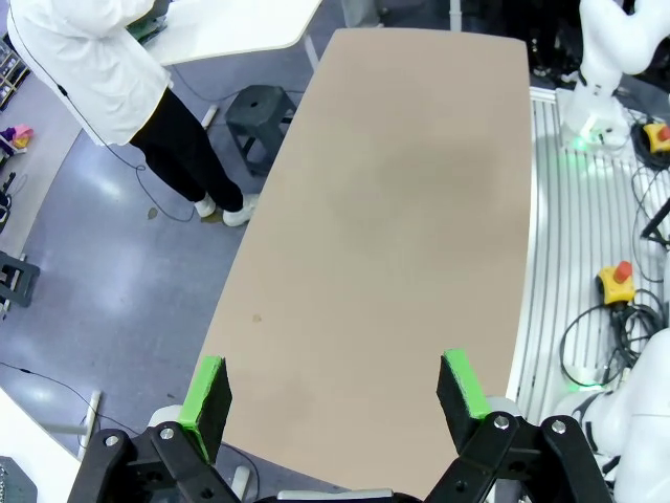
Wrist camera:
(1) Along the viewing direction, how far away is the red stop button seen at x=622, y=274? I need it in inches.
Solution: approx. 25.4 inches
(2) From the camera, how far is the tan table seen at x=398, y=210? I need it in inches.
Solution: approx. 30.5 inches
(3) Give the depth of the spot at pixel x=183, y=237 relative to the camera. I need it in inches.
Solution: approx. 80.3 inches
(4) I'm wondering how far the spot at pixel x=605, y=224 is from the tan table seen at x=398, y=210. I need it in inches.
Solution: approx. 21.7 inches
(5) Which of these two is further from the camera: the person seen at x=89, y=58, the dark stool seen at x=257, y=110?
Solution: the dark stool
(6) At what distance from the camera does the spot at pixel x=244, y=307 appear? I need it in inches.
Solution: approx. 30.3 inches
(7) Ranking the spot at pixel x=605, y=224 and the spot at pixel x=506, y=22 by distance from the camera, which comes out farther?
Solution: the spot at pixel x=506, y=22
